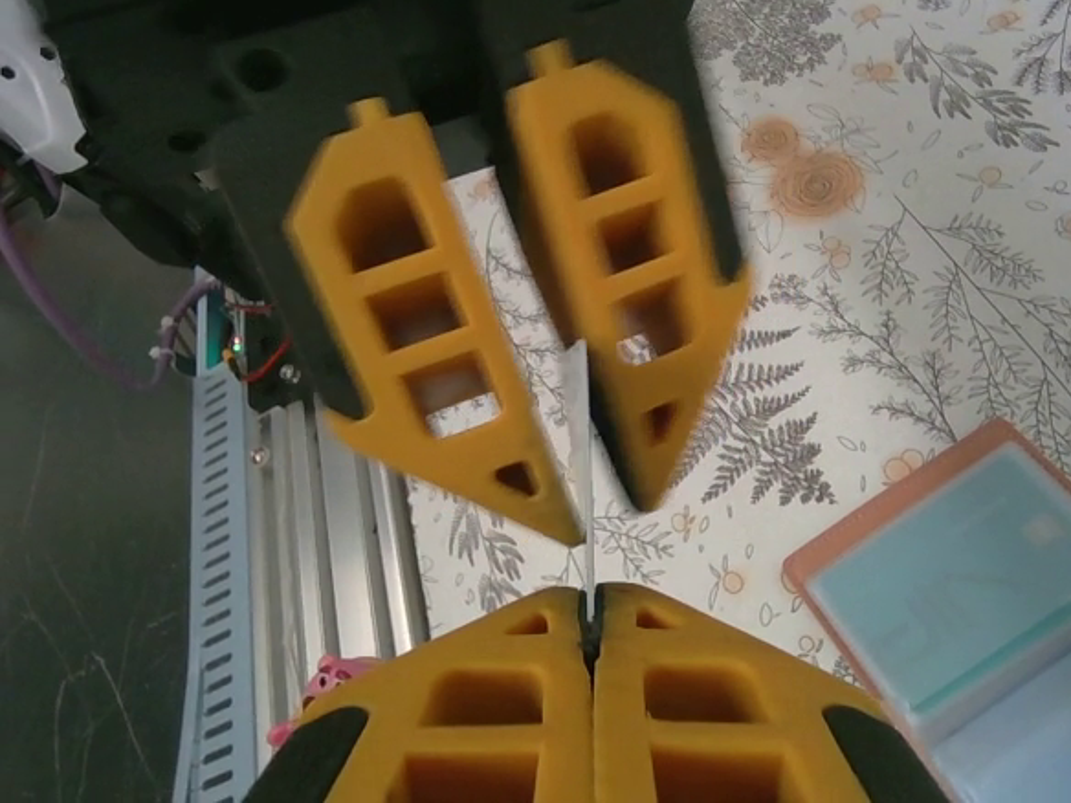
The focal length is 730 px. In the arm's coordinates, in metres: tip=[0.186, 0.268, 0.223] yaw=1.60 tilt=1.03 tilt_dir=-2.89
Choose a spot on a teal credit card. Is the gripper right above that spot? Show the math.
Teal credit card: pixel (996, 569)
Going straight down, the gripper lands at: (794, 727)
Gap right in the picture ~ 0.078 m
Gap up in the picture ~ 0.048 m
Picture right, in the arm's axes = (cos(yaw), sin(yaw)) = (cos(1.60), sin(1.60)) = (-0.029, 1.000)
Picture up, in the arm's axes = (-sin(yaw), cos(yaw)) = (-1.000, -0.029)
Move = gap right * picture right + gap up * picture up = 0.078 * (-0.029, 1.000) + 0.048 * (-1.000, -0.029) = (-0.050, 0.077) m
Goal = tip + move = (0.186, 0.268) + (-0.050, 0.077) = (0.136, 0.345) m
Length of the move = sqrt((-0.050)**2 + 0.077**2) = 0.092 m
Lined up (within 0.02 m)? 0.092 >= 0.02, so no
